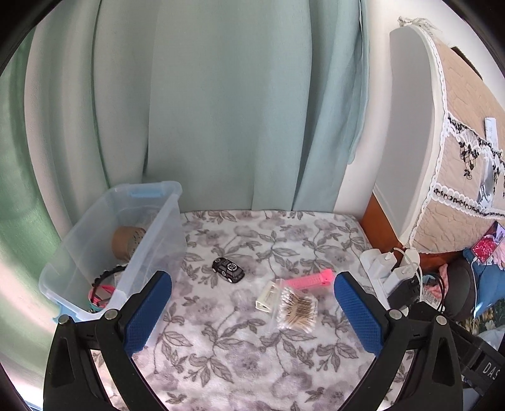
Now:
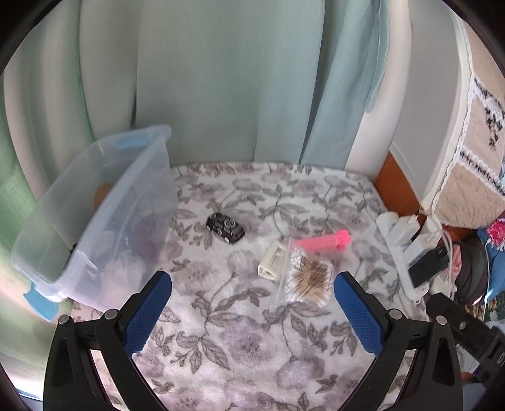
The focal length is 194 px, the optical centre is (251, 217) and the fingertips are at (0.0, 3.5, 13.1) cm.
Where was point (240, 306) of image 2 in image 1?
[241, 333]
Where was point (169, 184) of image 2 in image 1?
[179, 231]
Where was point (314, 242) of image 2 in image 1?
[303, 280]
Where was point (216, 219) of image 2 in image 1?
[221, 263]
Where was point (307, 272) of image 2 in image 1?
[295, 305]
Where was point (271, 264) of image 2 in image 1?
[266, 299]
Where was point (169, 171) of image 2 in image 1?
[179, 220]
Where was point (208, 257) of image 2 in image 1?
[215, 294]
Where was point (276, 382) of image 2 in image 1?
[271, 392]
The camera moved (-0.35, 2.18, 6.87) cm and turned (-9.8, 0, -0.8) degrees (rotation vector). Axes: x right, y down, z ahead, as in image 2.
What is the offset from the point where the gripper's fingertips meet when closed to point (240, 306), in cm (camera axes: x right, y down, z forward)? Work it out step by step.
In image 1: (241, 333)
Lens distortion: too large to triangulate
Depth by eye ≈ 24.9 cm
Right of the camera ≈ -1.5 cm
Down from the camera ≈ 12.2 cm
From the fingertips = (right, down, depth) − fingertips = (-1.5, 12.2, 24.9) − (0.0, 3.5, 13.1) = (-1.5, 8.7, 11.8) cm
Would the fingertips close on that exact spot? no
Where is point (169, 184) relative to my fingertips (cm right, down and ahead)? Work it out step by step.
In image 1: (179, 231)
Lens distortion: too large to triangulate
Depth by eye ≈ 32.9 cm
Right of the camera ≈ -14.8 cm
Down from the camera ≈ -6.0 cm
From the fingertips = (right, down, depth) − fingertips = (-14.8, -6.0, 32.9) − (0.0, 3.5, 13.1) = (-14.8, -9.5, 19.8) cm
Would the fingertips close on that exact spot? no
